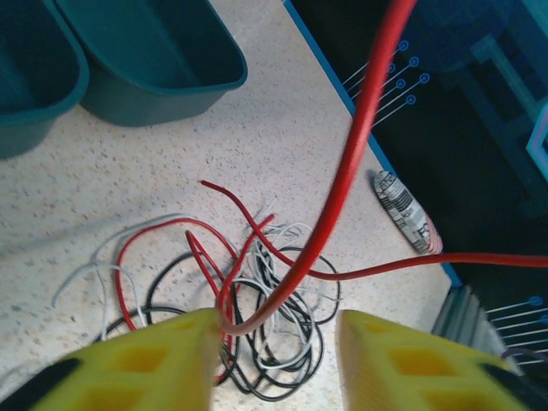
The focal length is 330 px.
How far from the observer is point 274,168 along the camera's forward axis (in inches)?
15.77

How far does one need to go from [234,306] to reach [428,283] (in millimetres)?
389

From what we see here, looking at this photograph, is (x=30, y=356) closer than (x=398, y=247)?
Yes

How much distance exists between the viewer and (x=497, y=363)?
0.208ft

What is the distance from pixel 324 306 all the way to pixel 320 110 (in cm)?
34.0

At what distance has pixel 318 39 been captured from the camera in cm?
71.3

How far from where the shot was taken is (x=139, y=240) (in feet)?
0.816

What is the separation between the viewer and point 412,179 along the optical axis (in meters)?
0.662

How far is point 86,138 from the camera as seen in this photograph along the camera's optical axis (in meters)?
0.256

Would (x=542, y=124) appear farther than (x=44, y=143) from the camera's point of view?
Yes

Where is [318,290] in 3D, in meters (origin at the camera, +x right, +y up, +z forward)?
(0.047, -0.091, 0.354)

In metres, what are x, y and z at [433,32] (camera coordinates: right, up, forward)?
(0.282, 0.306, 0.583)

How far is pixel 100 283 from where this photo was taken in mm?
217

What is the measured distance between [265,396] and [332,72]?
0.635 metres

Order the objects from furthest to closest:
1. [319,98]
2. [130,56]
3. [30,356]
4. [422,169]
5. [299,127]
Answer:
[422,169], [319,98], [299,127], [130,56], [30,356]

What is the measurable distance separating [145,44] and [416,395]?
38.1cm

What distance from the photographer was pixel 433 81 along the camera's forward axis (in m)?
0.601
